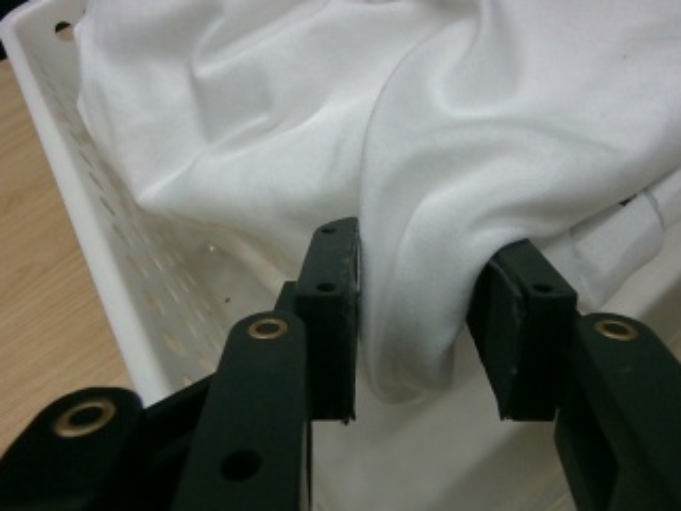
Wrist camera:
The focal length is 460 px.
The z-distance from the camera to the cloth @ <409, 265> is 9.1 cm.
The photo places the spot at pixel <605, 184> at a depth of 8.7 cm.
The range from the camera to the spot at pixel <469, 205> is 8.7 cm.
